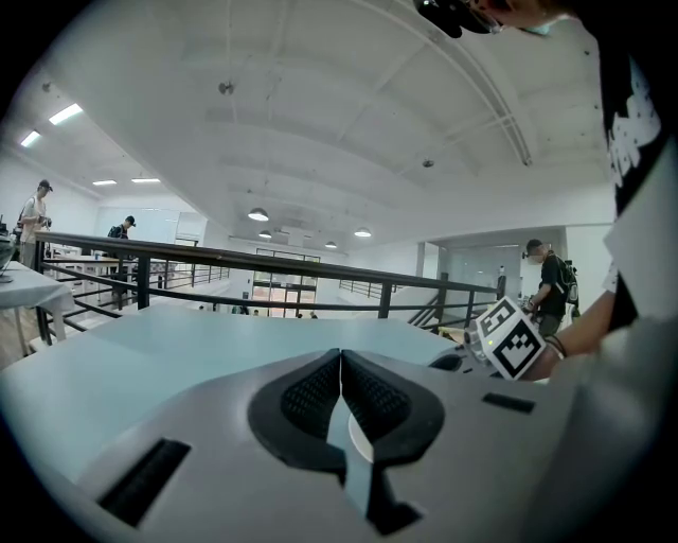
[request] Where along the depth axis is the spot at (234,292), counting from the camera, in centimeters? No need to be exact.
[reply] approx. 655 centimeters
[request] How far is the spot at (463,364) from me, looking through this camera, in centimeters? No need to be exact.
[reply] approx. 17 centimeters
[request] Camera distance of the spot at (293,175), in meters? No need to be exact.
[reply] approx. 4.01 meters
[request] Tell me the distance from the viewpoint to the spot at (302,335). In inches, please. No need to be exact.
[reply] approx. 21 inches
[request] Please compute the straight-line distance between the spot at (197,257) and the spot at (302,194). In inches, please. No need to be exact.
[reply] approx. 197 inches
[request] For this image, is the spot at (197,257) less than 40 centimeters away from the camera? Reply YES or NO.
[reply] NO
